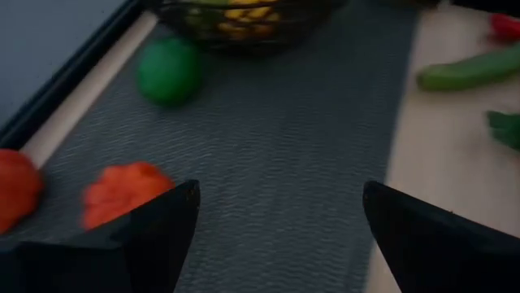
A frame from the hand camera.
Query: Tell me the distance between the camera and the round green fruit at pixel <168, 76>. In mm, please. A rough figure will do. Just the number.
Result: 277
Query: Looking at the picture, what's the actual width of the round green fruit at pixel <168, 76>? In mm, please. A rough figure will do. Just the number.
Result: 66
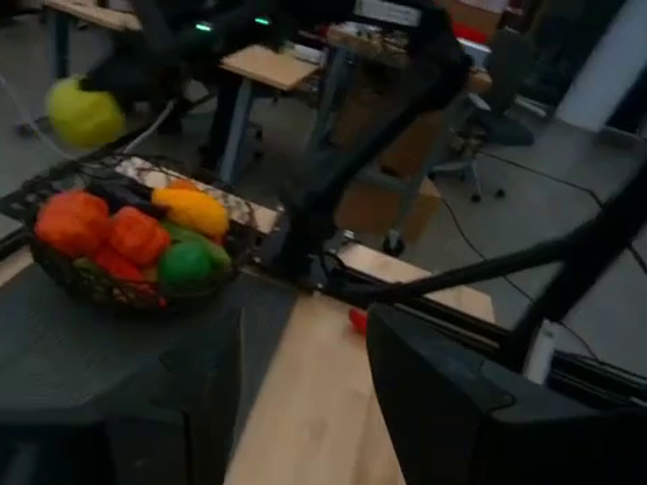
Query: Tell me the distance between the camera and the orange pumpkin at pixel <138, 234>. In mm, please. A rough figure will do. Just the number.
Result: 521
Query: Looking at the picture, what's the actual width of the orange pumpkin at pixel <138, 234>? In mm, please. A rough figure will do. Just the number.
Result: 68
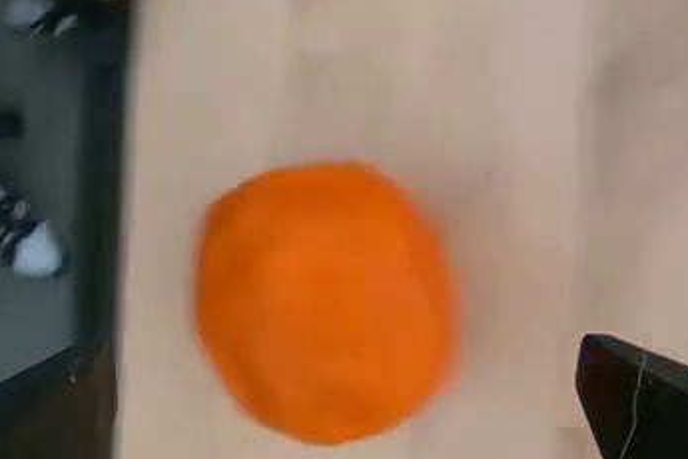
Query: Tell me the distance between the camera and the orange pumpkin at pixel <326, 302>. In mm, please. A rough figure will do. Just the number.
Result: 145
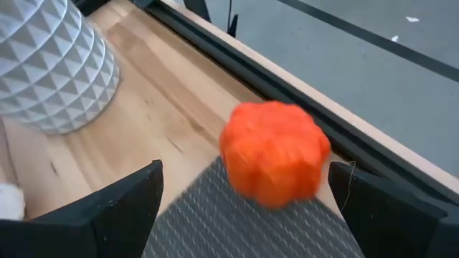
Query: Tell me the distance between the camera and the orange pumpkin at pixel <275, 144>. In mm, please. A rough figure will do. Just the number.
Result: 141
